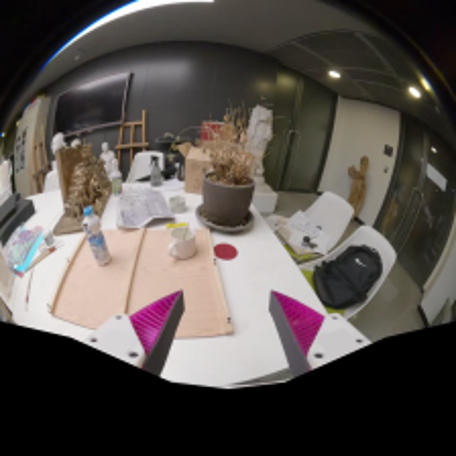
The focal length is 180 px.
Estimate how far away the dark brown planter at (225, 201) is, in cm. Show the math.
Actual span ≈ 19.4 cm
Edge pixels: (203, 197), (249, 206)
Apparent span = √((249 - 203)² + (206 - 197)²) = 47 px
Distance from the camera = focal length · actual span / apparent span = 180 · 19.4 / 47 = 74.3 cm
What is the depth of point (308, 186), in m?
3.805
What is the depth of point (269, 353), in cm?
34.5
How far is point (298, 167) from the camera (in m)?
3.444
